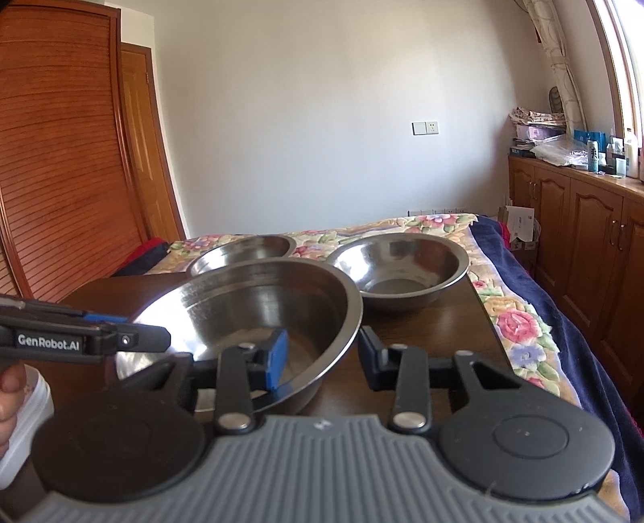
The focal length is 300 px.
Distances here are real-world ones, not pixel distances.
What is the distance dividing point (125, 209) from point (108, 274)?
12.37 inches

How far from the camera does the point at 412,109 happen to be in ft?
5.505

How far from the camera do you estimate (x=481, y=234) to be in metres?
1.020

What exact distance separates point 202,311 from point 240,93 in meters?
2.077

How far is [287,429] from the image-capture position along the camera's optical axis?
5.3cm

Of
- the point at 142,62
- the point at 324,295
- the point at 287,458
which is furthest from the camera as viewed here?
the point at 142,62

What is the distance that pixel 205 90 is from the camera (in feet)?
5.956

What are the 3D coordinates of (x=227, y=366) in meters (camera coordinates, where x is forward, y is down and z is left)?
(0.080, 0.030, 0.028)

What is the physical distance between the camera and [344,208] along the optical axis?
2.033 m

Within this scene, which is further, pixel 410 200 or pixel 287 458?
pixel 410 200

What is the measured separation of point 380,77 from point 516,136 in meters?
0.987

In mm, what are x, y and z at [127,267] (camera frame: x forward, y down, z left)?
(1043, 15, 819)

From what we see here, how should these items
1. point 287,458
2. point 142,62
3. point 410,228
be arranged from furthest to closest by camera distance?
point 142,62 → point 410,228 → point 287,458

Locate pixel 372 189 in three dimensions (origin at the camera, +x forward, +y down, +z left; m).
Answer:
(1.944, -0.500, -0.321)

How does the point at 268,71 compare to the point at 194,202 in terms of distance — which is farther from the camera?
the point at 194,202

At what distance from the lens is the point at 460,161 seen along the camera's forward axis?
1752 mm

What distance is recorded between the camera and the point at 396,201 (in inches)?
76.62

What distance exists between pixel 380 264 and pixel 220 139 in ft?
6.778

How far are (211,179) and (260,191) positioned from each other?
424mm

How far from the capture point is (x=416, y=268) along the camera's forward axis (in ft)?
0.927

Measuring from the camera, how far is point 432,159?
70.35 inches

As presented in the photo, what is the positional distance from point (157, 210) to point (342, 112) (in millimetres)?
1509
